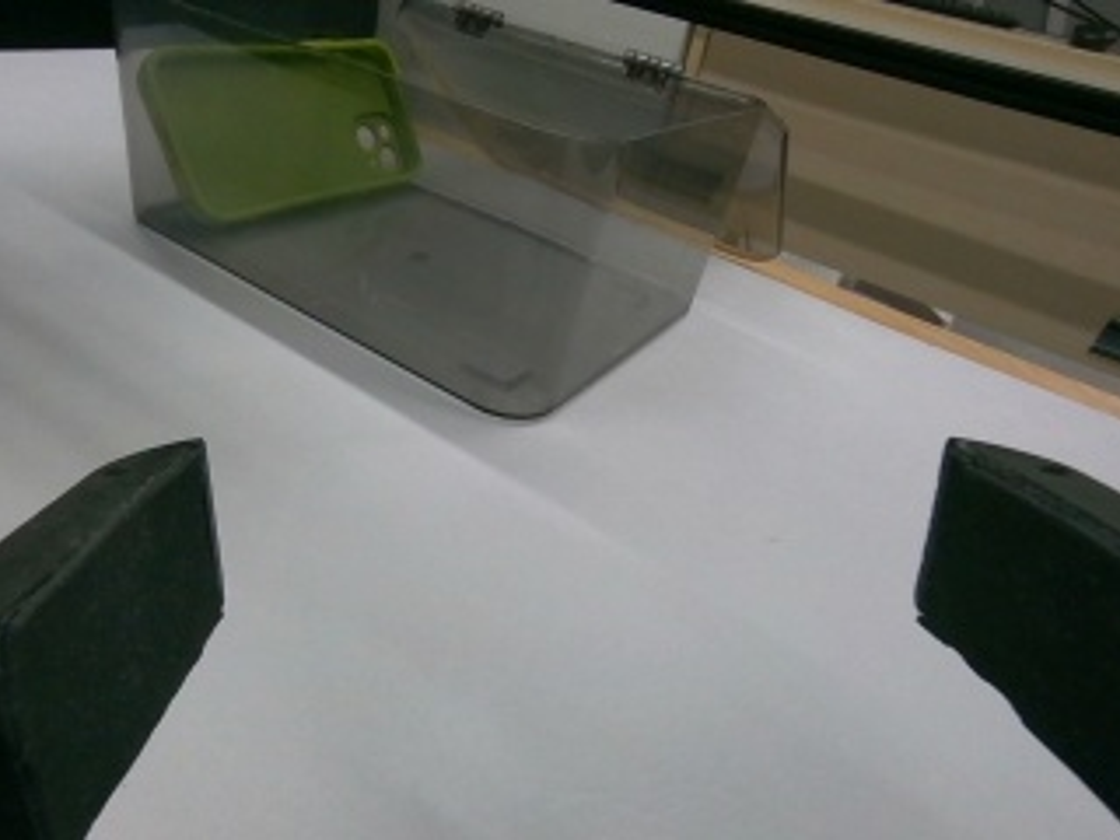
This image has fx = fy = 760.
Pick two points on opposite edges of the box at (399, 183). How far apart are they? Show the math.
Actual size ≈ 25.1 cm
Edge pixels: (123, 102), (697, 272)
Size in the image = √((697 - 123)² + (272 - 102)²) = 599 px
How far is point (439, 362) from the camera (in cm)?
27.0
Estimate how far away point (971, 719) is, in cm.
19.5
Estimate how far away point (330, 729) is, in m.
0.161
